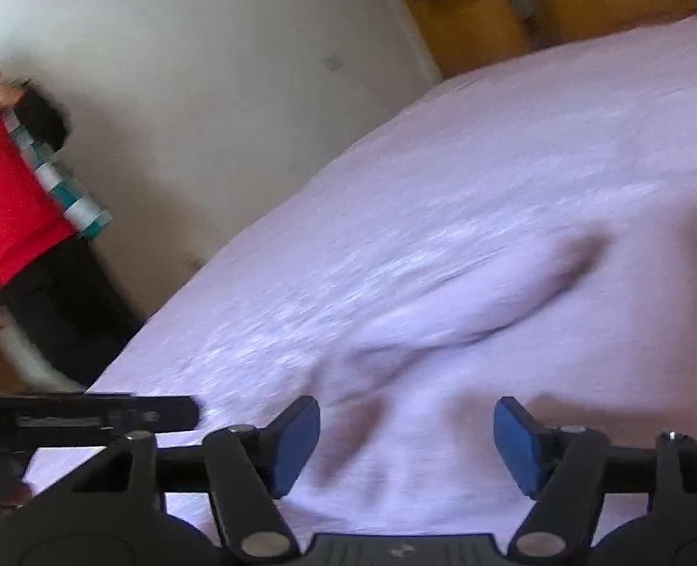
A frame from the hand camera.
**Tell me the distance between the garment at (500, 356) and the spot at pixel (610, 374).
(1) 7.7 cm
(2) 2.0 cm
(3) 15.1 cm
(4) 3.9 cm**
1

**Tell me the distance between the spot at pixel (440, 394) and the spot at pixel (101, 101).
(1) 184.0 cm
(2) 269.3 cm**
1

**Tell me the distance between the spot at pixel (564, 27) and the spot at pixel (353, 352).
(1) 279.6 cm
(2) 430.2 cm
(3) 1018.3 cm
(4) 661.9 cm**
1

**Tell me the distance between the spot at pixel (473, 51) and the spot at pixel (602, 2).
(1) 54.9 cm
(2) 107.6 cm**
2

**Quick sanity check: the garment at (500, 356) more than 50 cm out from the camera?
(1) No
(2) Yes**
1

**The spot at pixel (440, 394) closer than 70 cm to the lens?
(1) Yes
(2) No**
1

